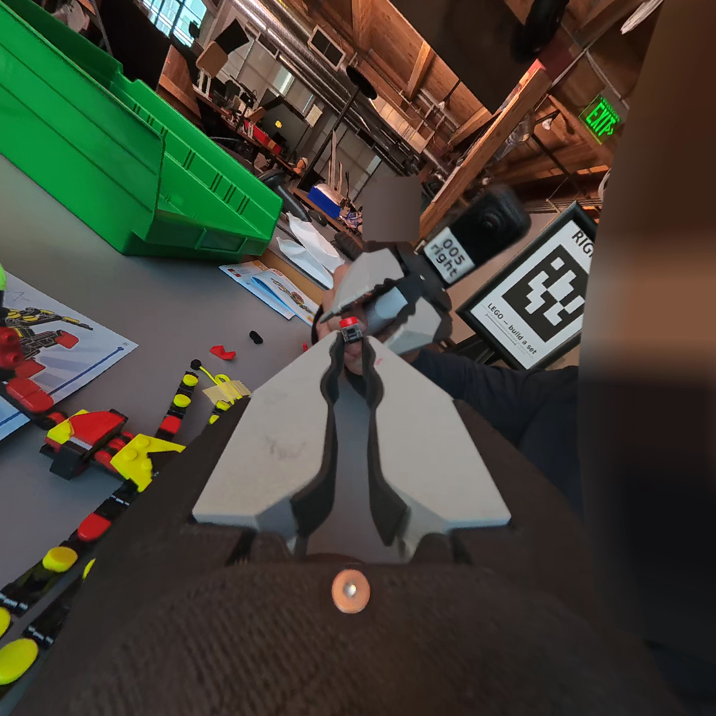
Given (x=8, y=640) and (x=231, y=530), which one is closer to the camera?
(x=231, y=530)

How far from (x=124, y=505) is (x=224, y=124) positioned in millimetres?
4244

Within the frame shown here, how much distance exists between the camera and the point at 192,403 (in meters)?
0.199

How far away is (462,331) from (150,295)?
4410 mm

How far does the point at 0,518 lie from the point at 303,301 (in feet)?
1.353

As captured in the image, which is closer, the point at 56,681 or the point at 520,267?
the point at 56,681

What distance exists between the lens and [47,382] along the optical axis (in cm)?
14.8

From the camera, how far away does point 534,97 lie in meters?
3.169

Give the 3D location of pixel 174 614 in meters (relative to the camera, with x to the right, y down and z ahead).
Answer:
(-0.027, 0.038, 0.046)

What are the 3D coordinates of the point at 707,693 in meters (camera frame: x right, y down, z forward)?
(0.257, 0.247, 0.232)

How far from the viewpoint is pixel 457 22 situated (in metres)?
3.030

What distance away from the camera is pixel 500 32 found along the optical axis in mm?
3020

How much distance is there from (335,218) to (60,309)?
110.11 inches

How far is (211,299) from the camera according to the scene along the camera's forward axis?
1.048 ft

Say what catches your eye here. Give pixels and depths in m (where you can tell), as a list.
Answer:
- red bracket (223, 351): 0.256 m
- yellow string (220, 380)
- green bin (117, 158): 0.247 m
- open instruction booklet (83, 349): 0.178 m
- black connector (256, 336): 0.309 m

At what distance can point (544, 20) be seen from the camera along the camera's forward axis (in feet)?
8.939

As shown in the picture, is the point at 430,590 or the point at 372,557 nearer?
the point at 430,590

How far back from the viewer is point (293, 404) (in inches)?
3.62
